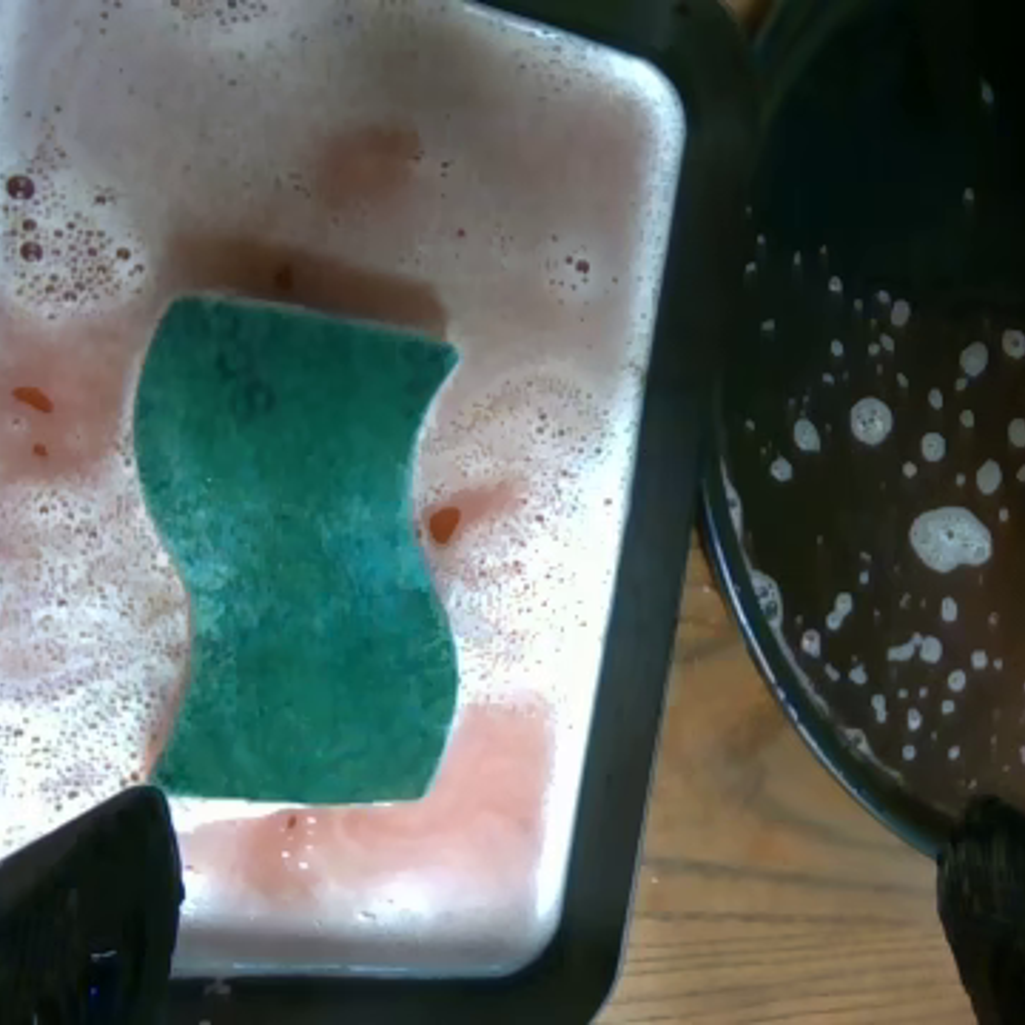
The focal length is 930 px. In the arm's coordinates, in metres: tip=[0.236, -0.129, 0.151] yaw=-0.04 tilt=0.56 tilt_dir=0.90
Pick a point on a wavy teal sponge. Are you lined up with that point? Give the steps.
Wavy teal sponge: at (300, 556)
Spot straight below the gripper: (362, 645)
Error right in the image ≈ -0.015 m
Error up in the image ≈ 0.021 m
Image right, in the arm's axes = (cos(yaw), sin(yaw)) = (cos(-0.04), sin(-0.04)) = (0.999, -0.040)
Image up, in the arm's axes = (-sin(yaw), cos(yaw)) = (0.040, 0.999)
Move = error right × image right + error up × image up = -0.015 × (0.999, -0.040) + 0.021 × (0.040, 0.999) = (-0.014, 0.022) m
New position = tip + move = (0.236, -0.129) + (-0.014, 0.022) = (0.222, -0.107) m
Distance to move = √((-0.014)² + 0.022²) = 0.026 m
Lined up (within 0.02 m)? 0.026 ≥ 0.02, so no
